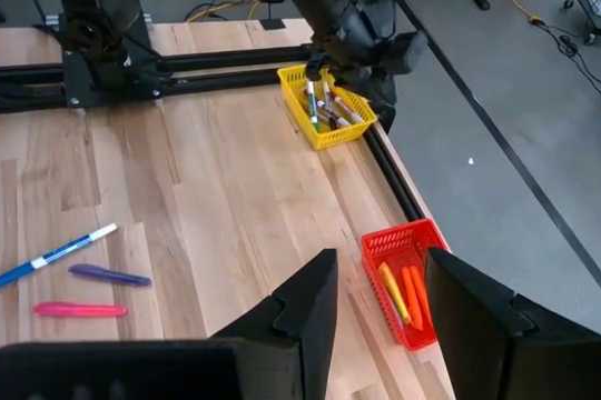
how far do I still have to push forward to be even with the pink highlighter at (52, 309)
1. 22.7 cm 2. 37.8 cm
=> 1
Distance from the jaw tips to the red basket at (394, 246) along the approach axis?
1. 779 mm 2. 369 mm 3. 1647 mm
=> 2
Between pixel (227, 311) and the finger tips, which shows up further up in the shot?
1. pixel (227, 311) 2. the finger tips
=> 2
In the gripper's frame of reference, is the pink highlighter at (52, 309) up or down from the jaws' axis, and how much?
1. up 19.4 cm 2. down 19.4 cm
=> 2
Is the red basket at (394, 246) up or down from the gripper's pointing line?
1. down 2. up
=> 1
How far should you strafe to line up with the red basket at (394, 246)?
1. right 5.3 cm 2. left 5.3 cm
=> 1
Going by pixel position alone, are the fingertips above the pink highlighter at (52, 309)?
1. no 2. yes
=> 2
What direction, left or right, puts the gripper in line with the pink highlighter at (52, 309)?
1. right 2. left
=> 2
